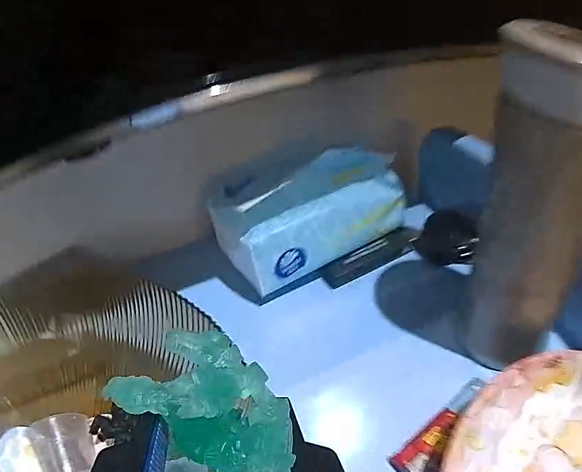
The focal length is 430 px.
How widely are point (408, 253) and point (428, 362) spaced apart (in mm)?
105

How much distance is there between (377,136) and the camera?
1.315 feet

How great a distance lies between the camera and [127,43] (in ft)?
0.577

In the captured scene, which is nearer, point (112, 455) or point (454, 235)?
point (112, 455)

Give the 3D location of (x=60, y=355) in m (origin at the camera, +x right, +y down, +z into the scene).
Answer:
(-0.158, 0.080, 0.259)

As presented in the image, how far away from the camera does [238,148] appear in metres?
0.350

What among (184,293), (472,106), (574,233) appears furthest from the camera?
(472,106)

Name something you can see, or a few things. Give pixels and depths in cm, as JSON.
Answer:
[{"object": "red tube", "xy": [430, 440], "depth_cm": 21.4}, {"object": "light blue table", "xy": [346, 363], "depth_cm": 27.2}, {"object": "tall grey flask", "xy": [542, 202], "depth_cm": 18.3}, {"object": "tissue pack", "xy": [303, 217], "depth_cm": 30.3}]

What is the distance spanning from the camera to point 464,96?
0.420m

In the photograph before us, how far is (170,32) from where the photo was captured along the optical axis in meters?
0.182

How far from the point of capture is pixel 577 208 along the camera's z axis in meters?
0.177

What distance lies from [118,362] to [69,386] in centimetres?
4.2

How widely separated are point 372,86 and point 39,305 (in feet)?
1.063

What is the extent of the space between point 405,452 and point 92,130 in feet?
0.773

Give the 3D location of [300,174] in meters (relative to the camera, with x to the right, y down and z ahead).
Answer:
(0.007, -0.043, 0.300)

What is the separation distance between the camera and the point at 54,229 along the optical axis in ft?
1.027

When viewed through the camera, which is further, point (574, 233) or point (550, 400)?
point (550, 400)

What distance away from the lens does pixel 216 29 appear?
19.1cm
